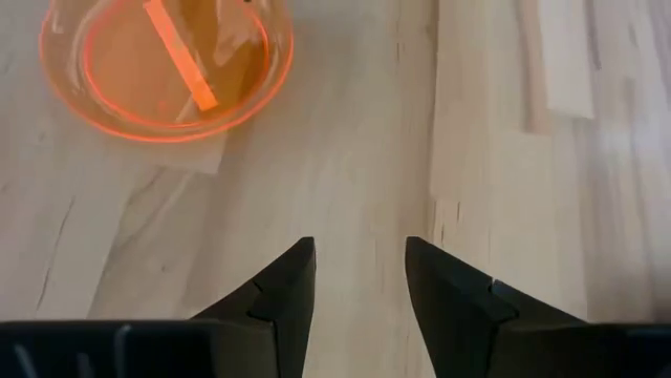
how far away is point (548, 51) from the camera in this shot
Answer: Approximately 12 in.
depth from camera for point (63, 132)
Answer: Approximately 8 in.
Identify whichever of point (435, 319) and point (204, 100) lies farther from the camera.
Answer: Point (204, 100).
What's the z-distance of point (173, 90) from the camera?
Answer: Approximately 9 in.
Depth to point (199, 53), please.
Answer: Approximately 10 in.
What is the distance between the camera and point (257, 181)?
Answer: Approximately 9 in.
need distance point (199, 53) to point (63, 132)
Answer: Approximately 4 in.
